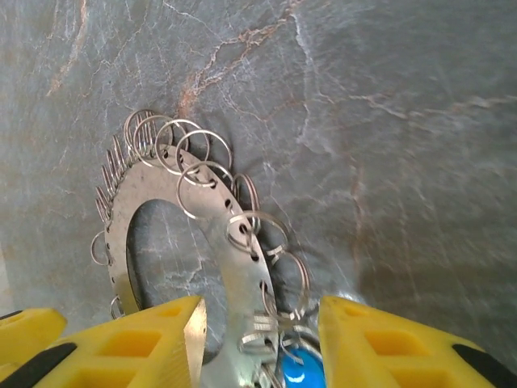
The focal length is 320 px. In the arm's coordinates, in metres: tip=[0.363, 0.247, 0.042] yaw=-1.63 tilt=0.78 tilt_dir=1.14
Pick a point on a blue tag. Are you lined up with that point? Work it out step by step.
Blue tag: pixel (300, 376)
Where the gripper would land if lowered straight down: (308, 282)
Gap right in the image ≈ -0.001 m
Gap up in the image ≈ -0.038 m
Image right, in the arm's axes = (cos(yaw), sin(yaw)) = (cos(-1.63), sin(-1.63)) = (-0.059, -0.998)
Image up, in the arm's axes = (-sin(yaw), cos(yaw)) = (0.998, -0.059)
Move = gap right × image right + gap up × image up = -0.001 × (-0.059, -0.998) + (-0.038) × (0.998, -0.059) = (-0.038, 0.003) m
New position = tip + move = (0.363, 0.247) + (-0.038, 0.003) = (0.325, 0.250) m
Length of the move = √((-0.038)² + 0.003²) = 0.038 m
Lined up (within 0.02 m)? 0.038 ≥ 0.02, so no
